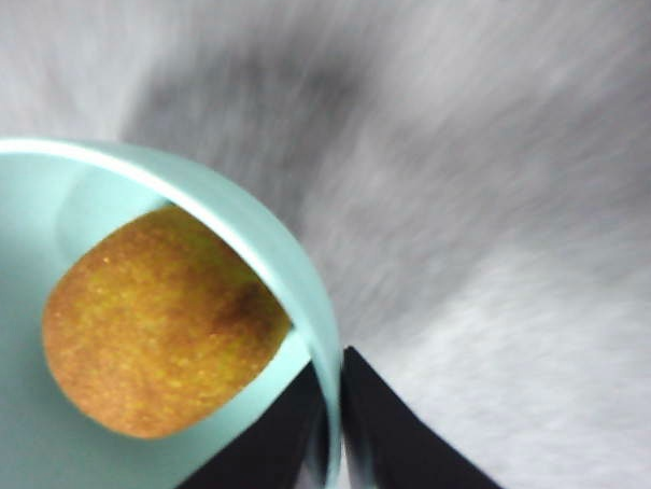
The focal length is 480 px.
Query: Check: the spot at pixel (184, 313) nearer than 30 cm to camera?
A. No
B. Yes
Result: B. Yes
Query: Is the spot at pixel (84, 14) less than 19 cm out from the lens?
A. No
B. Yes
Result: B. Yes
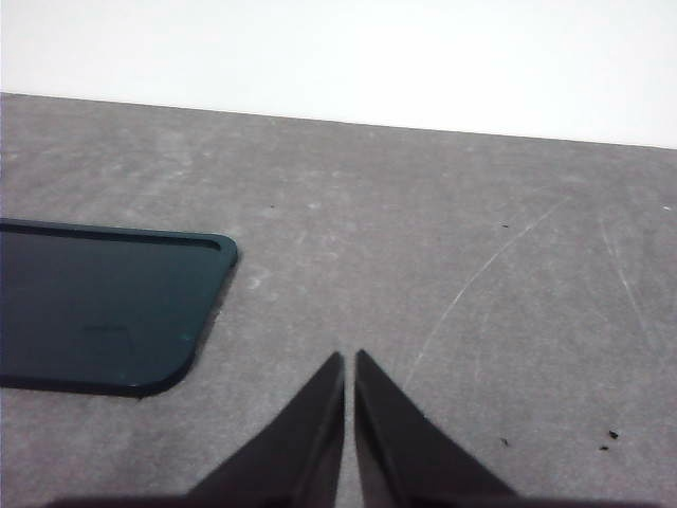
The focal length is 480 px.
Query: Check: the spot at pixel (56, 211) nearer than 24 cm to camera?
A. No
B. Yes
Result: A. No
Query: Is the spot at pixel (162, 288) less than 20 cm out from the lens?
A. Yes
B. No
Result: B. No
